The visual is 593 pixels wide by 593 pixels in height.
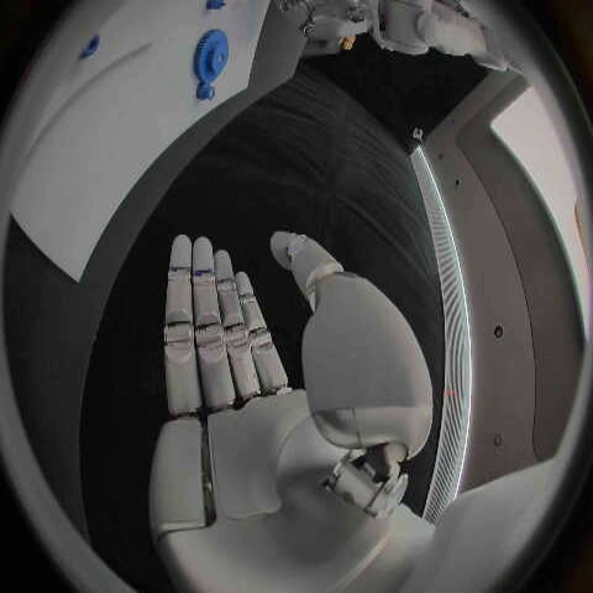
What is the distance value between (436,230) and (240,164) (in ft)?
6.402

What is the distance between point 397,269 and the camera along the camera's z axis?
102.5 cm

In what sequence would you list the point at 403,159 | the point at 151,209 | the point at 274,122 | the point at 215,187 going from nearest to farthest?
the point at 151,209 → the point at 215,187 → the point at 274,122 → the point at 403,159

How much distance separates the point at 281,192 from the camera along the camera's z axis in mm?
815

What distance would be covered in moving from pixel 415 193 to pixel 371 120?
1000 mm

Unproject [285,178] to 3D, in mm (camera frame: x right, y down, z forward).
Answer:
(-32, -532, 847)

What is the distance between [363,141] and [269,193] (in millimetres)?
1292

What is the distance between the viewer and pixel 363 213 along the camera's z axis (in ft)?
3.334

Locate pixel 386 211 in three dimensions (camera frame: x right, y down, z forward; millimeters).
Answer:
(749, -538, 1129)

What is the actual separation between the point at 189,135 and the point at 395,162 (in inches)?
86.48

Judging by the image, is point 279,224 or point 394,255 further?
point 394,255

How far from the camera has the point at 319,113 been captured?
45.64 inches

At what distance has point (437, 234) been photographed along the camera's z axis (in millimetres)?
1328

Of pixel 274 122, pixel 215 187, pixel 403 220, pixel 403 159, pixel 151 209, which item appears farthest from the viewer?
pixel 403 159

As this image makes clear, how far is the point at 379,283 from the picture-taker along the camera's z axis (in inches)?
36.44

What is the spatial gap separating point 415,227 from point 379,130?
1.285 meters

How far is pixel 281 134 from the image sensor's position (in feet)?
3.024

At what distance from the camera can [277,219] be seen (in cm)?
77.5

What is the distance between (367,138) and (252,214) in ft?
5.126

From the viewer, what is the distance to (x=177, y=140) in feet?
0.542

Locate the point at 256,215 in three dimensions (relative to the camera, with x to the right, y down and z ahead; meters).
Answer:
(-0.167, -0.307, 0.741)

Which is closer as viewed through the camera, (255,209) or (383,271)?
(255,209)

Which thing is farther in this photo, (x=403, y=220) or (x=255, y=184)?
(x=403, y=220)
